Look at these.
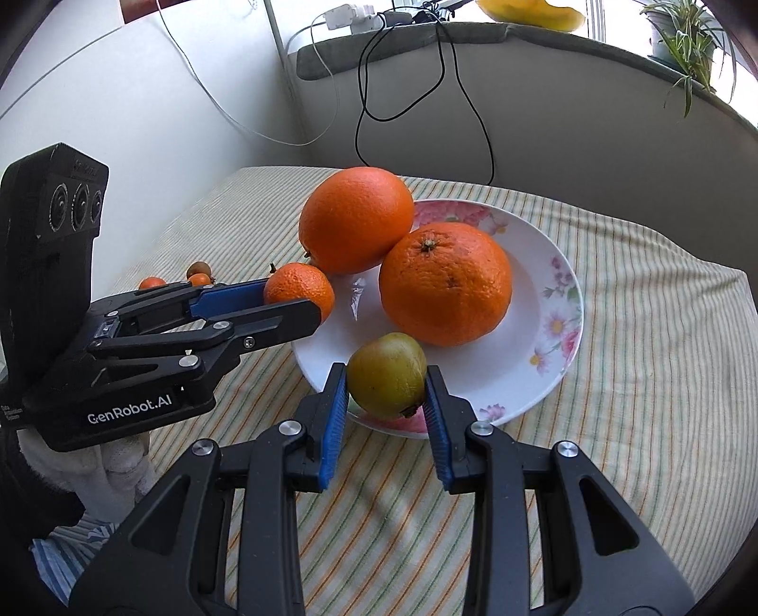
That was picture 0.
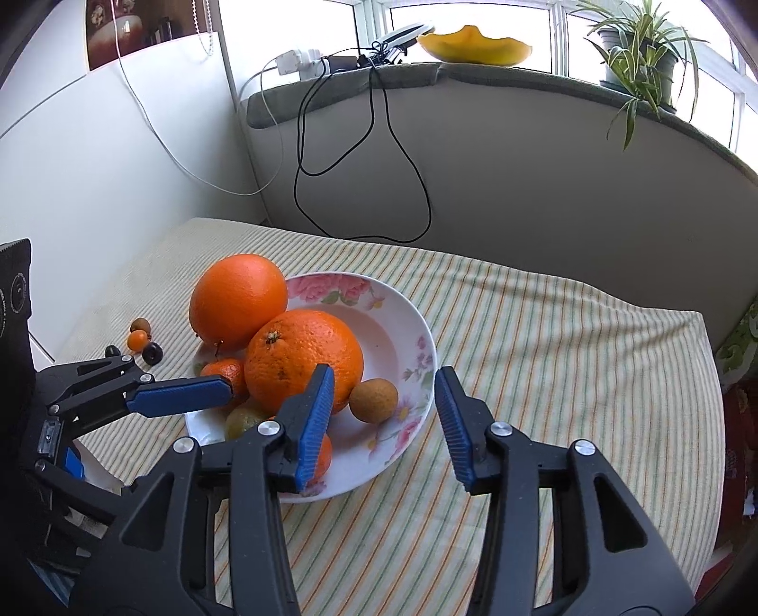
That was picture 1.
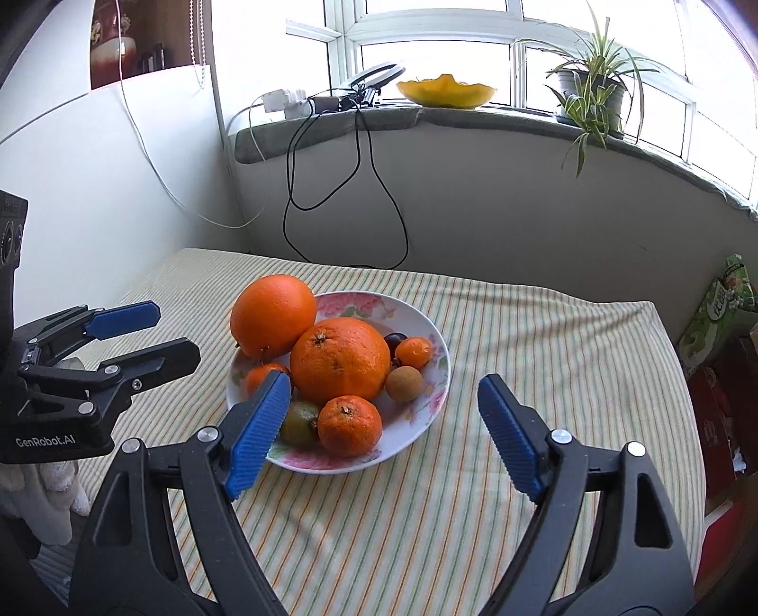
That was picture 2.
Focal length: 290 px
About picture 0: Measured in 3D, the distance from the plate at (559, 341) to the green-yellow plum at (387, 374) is 9.5 centimetres.
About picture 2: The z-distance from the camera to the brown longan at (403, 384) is 18.9 centimetres.
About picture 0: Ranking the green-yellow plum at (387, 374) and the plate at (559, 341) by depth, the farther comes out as the plate.
